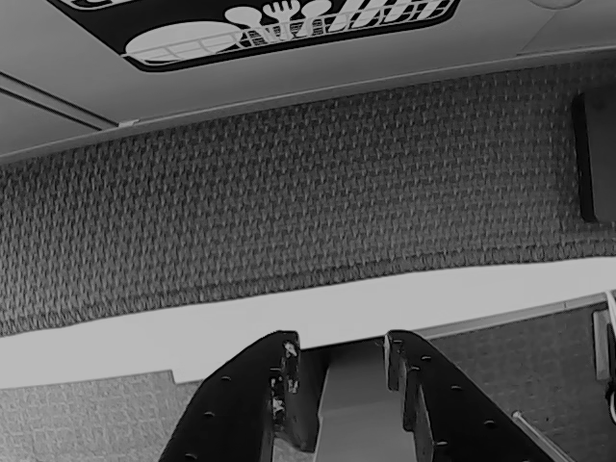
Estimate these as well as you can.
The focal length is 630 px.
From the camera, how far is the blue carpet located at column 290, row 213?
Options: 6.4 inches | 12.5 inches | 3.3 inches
12.5 inches
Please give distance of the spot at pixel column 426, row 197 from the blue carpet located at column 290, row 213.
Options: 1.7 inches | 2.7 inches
2.7 inches
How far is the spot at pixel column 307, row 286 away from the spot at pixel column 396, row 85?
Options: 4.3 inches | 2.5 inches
4.3 inches
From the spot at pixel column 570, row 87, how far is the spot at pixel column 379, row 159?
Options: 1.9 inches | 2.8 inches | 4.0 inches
4.0 inches
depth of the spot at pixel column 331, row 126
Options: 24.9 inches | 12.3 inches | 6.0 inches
12.3 inches
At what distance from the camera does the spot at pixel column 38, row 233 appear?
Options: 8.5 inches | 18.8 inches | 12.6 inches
12.6 inches
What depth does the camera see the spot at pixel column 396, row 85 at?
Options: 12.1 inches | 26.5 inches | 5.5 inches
12.1 inches
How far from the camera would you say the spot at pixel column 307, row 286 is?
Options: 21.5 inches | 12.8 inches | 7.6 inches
12.8 inches
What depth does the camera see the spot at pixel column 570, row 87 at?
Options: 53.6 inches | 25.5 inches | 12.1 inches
12.1 inches
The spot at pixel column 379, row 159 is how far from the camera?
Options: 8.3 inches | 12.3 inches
12.3 inches
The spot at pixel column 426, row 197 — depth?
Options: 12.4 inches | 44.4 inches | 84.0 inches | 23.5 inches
12.4 inches
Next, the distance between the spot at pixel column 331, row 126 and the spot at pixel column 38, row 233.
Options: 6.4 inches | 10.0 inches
6.4 inches
